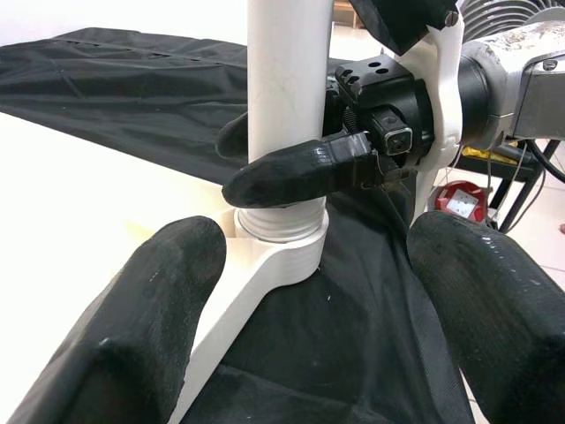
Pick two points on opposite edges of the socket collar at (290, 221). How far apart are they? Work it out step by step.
True size ≈ 4.9 cm
Edges: (237, 228), (324, 217)
Apparent size = √((324 − 237)² + (228 − 217)²) = 88 px
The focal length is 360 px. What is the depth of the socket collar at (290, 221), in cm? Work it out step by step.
Distance = focal length × true size ÷ apparent size = 360 × 4.9 ÷ 88 = 20.0 cm
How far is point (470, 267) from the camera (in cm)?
7.1
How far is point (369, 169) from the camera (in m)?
0.171
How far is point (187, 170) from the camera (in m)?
0.301
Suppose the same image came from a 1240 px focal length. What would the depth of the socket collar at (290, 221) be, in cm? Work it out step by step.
Distance = focal length × true size ÷ apparent size = 1240 × 4.9 ÷ 88 = 69.0 cm
